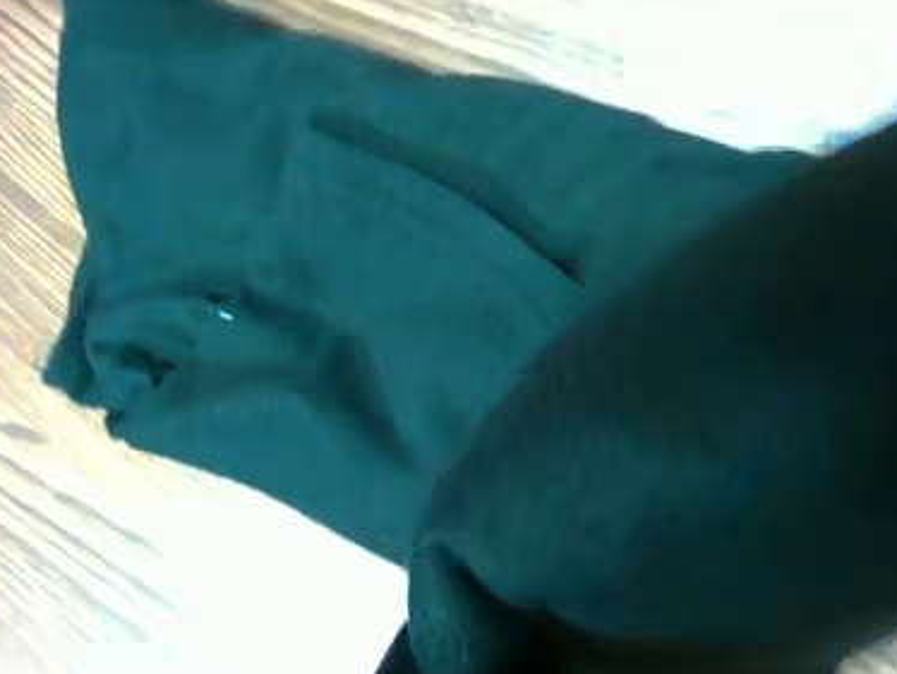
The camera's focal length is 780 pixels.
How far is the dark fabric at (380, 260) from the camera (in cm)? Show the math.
Real size ≈ 15.3 cm
Endpoints: (308, 514), (434, 74)
Size in pixels = sqrt((434 - 308)^2 + (514 - 74)^2) = 458 px
Distance from the camera = focal length * real size / size in pixels = 780 * 15.3 / 458 = 26.1 cm
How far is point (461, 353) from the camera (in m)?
0.241
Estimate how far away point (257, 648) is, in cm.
30.6
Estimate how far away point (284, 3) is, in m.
0.271
